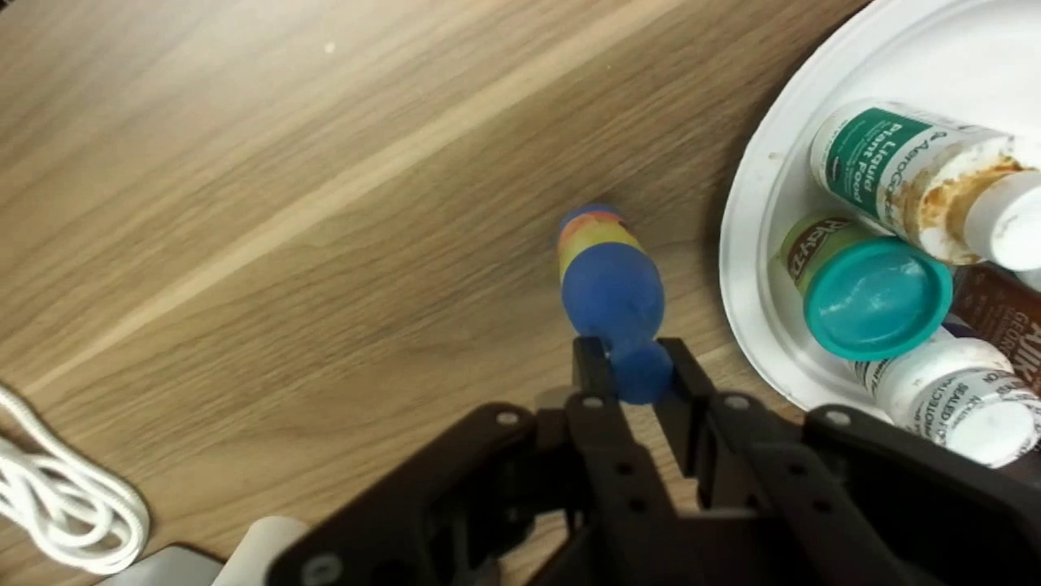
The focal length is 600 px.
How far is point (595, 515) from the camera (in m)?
0.089
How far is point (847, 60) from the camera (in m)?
0.218
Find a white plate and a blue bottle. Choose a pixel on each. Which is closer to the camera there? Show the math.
White plate: at (941, 55), depth ≈ 23.3 cm
Blue bottle: at (612, 294), depth ≈ 18.1 cm
Comparison: 18.1 < 23.3
Closer to the camera: blue bottle
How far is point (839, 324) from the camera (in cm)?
23.3
